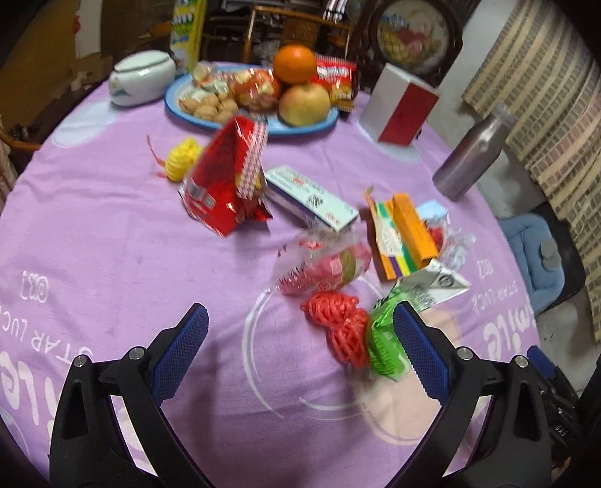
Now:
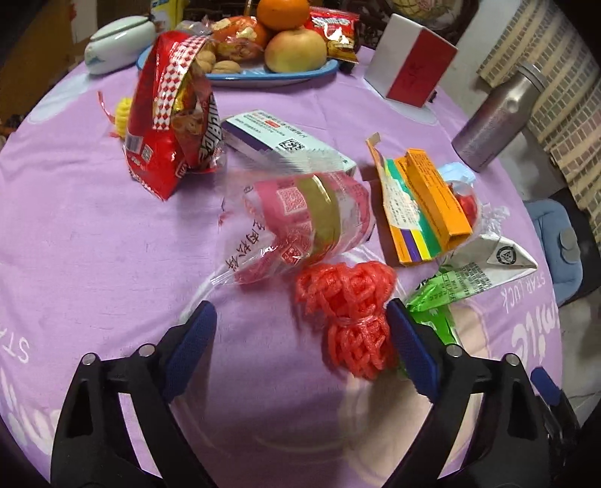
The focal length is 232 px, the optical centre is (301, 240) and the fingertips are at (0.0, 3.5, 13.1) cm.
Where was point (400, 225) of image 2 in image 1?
[388, 253]
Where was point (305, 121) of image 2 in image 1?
[316, 172]
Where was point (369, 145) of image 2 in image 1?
[366, 195]
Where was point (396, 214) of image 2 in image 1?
[385, 245]
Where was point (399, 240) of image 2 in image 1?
[387, 264]
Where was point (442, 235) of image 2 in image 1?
[417, 259]
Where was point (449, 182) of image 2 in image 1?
[424, 219]
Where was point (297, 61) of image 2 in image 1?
[307, 115]
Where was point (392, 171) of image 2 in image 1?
[382, 212]
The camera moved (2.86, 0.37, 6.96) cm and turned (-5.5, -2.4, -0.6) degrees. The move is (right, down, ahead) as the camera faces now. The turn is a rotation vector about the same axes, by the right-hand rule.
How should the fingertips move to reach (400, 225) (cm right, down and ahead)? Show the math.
Same point in image 1: (388, 253)
Lens distortion: small
Without the rotation = (388, 253) rotated by (5.5, 2.4, 0.6) degrees = (399, 232)
Parallax in y = 232 - 225 = 7 px, too small to triangulate
Depth ≈ 15.6 cm
Right of the camera ≈ 7.2 cm
Down from the camera ≈ -1.1 cm
From the fingertips = (right, down, depth) - fingertips = (7.2, -1.1, 15.6) - (0.0, 3.5, 13.1) = (7.2, -4.6, 2.5) cm
Between the fingers? no
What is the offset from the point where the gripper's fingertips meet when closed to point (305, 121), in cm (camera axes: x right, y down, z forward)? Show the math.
Same point in image 1: (316, 172)
Lens distortion: too large to triangulate
Depth ≈ 20.6 cm
Right of the camera ≈ 0.5 cm
Down from the camera ≈ -11.6 cm
From the fingertips = (right, down, depth) - fingertips = (0.5, -11.6, 20.6) - (0.0, 3.5, 13.1) = (0.5, -15.1, 7.5) cm
Between the fingers? no
